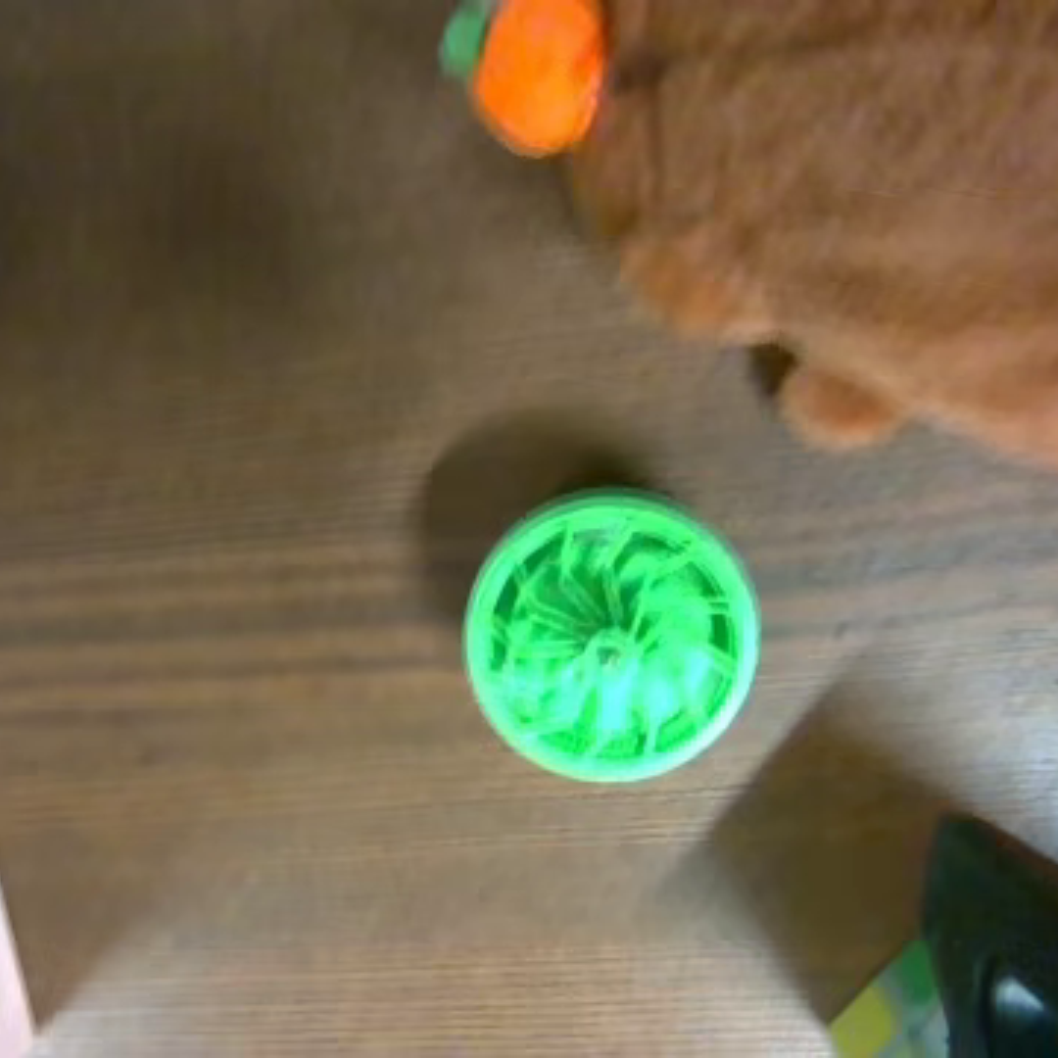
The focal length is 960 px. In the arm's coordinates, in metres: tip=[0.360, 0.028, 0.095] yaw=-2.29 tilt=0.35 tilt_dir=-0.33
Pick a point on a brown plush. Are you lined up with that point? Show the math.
Brown plush: at (1015, 201)
Going straight down, the gripper lands at: (486, 671)
Gap right in the image ~ 0.062 m
Gap up in the image ~ 0.069 m
Image right, in the arm's axes = (cos(yaw), sin(yaw)) = (cos(-2.29), sin(-2.29)) = (-0.659, -0.752)
Image up, in the arm's axes = (-sin(yaw), cos(yaw)) = (0.752, -0.659)
Move = gap right * image right + gap up * image up = 0.062 * (-0.659, -0.752) + 0.069 * (0.752, -0.659) = (0.011, -0.092) m
New position = tip + move = (0.360, 0.028) + (0.011, -0.092) = (0.371, -0.064) m
Distance to move = sqrt(0.011**2 + (-0.092)**2) = 0.093 m
Lined up (within 0.02 m)? 0.093 >= 0.02, so no
